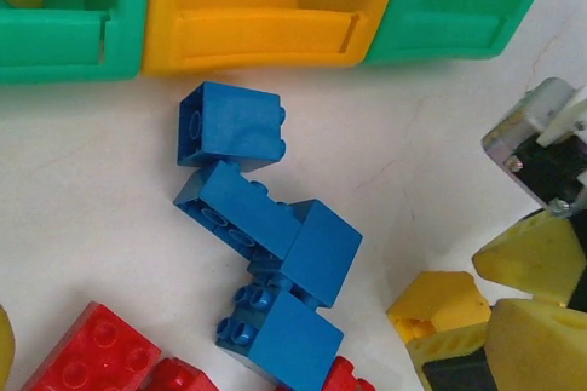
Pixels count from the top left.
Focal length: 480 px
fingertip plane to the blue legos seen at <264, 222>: 101 millimeters
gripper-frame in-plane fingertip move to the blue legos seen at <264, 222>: right: 8 millimeters, then down: 45 millimeters
